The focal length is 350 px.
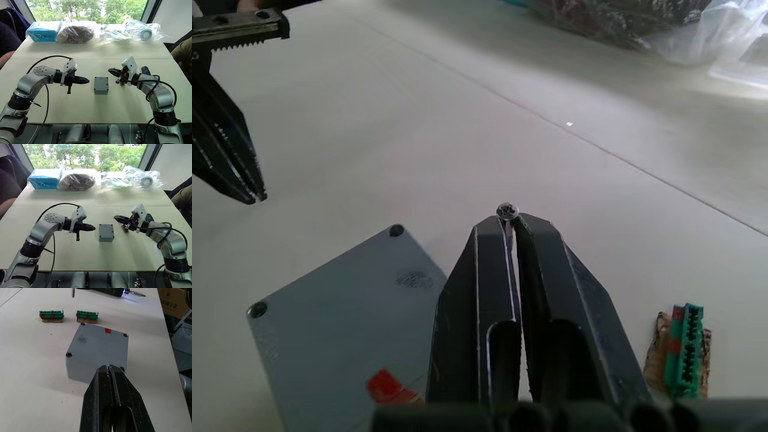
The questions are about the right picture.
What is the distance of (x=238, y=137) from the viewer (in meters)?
0.180

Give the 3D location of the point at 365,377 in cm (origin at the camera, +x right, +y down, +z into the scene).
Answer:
(-4.0, 5.8, 12.3)

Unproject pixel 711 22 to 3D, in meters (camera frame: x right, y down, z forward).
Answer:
(0.229, -0.189, 0.343)

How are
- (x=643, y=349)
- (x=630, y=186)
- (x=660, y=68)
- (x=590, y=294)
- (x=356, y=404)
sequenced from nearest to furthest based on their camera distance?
(x=590, y=294), (x=356, y=404), (x=643, y=349), (x=630, y=186), (x=660, y=68)

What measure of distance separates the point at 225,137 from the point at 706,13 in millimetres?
415

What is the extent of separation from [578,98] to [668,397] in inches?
11.03

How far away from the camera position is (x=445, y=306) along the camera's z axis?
0.215 ft

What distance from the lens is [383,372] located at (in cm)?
12.3

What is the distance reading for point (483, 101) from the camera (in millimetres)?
369

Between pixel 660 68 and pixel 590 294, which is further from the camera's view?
pixel 660 68

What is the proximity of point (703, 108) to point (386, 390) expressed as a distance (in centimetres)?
35.3

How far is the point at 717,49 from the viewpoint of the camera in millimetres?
363

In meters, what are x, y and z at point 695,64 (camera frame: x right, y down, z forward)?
(0.230, -0.159, 0.371)

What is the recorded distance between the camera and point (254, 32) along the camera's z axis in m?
0.189

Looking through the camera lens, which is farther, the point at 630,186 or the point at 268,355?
the point at 630,186

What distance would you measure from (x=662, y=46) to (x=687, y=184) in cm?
19.9

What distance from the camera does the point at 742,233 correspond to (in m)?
0.225

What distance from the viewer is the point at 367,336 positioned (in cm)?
13.3

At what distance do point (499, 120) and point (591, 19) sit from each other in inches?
7.60

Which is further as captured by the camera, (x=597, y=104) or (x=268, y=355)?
(x=597, y=104)

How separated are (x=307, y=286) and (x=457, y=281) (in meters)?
0.110

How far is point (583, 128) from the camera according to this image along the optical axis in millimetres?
322

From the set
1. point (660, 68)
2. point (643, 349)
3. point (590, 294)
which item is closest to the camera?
point (590, 294)
